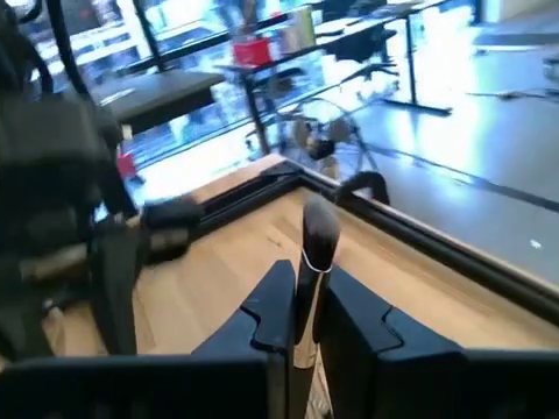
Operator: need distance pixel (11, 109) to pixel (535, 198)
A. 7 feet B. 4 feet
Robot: A
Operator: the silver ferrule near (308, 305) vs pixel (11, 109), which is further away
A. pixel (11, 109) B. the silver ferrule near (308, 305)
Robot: A
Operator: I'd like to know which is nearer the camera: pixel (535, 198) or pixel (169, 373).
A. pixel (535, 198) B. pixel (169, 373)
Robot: B
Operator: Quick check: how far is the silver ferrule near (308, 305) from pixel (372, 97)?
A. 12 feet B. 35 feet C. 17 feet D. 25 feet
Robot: A
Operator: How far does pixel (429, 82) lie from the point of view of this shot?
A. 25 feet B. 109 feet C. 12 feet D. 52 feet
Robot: C
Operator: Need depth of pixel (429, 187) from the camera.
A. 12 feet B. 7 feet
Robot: B
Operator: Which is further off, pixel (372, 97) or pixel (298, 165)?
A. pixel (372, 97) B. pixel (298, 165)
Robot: A
